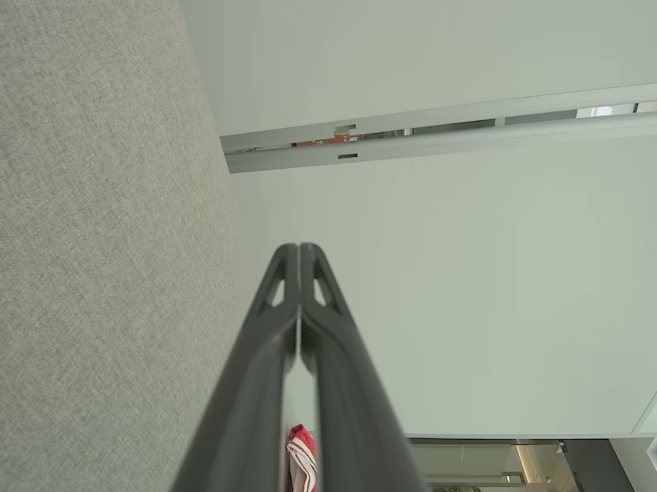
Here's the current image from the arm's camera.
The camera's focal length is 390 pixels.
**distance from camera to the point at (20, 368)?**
14 centimetres.

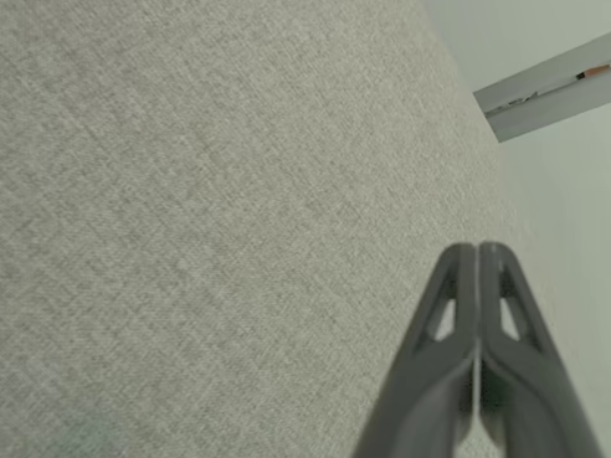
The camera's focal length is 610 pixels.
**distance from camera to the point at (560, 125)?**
69 centimetres.

